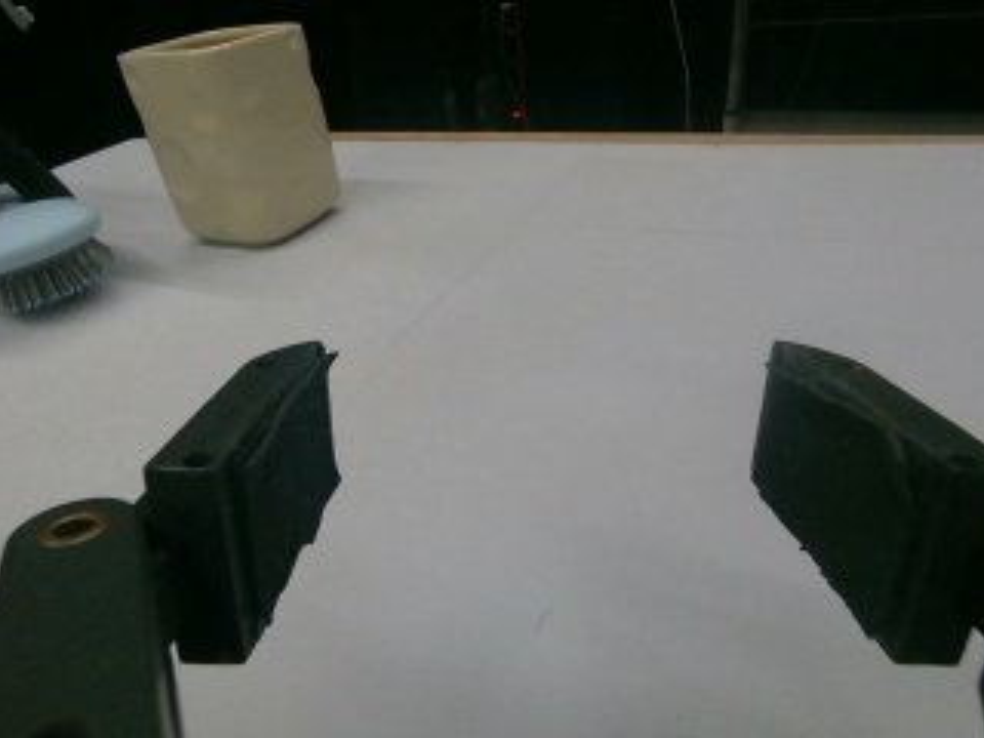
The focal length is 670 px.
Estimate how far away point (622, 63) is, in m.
1.448
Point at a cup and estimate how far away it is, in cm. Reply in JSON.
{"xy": [216, 84], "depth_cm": 33.3}
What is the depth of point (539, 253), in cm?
33.7
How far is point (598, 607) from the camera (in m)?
0.162
